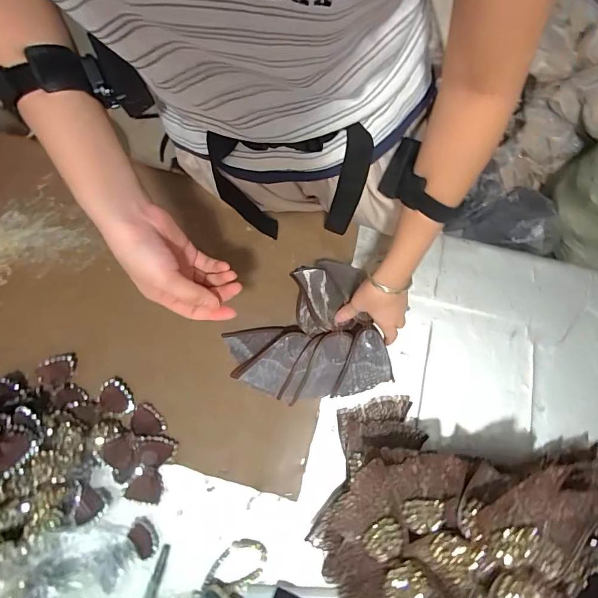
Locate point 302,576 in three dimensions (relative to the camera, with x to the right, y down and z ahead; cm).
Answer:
(1.2, 39.1, 56.3)

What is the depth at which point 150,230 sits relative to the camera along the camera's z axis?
0.383 metres

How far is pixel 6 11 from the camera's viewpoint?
33.4 cm

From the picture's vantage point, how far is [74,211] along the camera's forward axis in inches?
28.19

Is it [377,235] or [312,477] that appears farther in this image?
[377,235]

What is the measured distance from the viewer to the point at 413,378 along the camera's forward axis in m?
0.592

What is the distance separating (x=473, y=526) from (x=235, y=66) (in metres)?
0.531

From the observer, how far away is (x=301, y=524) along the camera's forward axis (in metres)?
0.578

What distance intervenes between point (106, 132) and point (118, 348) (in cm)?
38.7

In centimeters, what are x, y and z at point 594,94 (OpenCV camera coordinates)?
(91.0, -62.8, 105.6)

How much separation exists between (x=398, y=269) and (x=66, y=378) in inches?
21.19

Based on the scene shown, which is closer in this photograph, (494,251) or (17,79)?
(17,79)

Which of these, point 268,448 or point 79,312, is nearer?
point 268,448

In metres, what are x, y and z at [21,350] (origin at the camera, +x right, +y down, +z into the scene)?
(-0.419, 0.079, 0.682)

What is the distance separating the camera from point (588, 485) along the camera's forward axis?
470mm

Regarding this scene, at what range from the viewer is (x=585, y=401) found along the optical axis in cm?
54.9

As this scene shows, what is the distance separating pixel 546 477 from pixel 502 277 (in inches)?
12.56

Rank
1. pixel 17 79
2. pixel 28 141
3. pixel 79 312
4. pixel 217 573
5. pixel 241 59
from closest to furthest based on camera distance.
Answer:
pixel 241 59
pixel 17 79
pixel 217 573
pixel 79 312
pixel 28 141

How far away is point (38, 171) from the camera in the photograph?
2.646 ft

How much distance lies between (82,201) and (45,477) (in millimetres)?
418

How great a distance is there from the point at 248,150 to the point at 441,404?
45.1 centimetres

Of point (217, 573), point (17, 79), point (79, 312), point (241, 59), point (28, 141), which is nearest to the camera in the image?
point (241, 59)

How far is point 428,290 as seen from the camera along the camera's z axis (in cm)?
61.6
